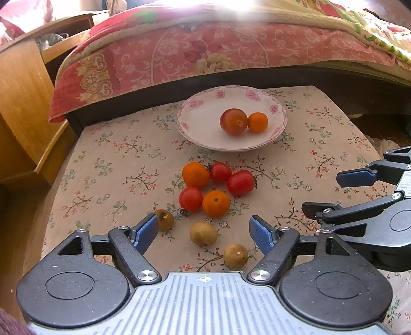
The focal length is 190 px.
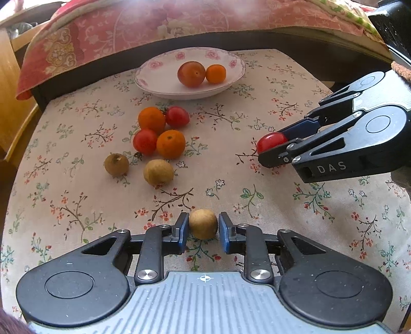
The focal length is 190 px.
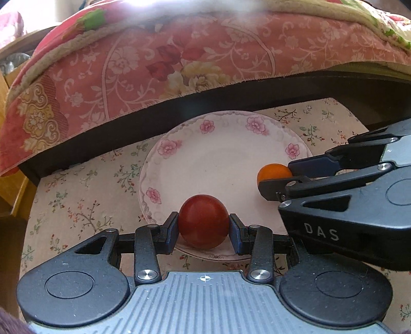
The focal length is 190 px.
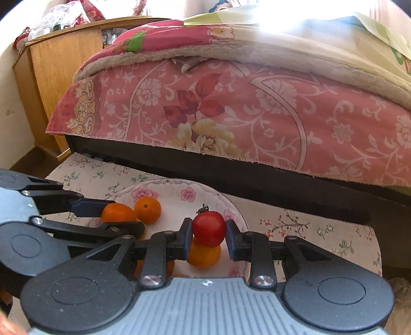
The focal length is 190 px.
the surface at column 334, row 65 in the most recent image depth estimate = 13.5 centimetres
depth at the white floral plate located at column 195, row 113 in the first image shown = 34.2 centimetres
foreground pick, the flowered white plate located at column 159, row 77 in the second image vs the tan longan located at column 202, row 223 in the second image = the tan longan
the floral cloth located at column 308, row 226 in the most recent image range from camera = 20.3 centimetres
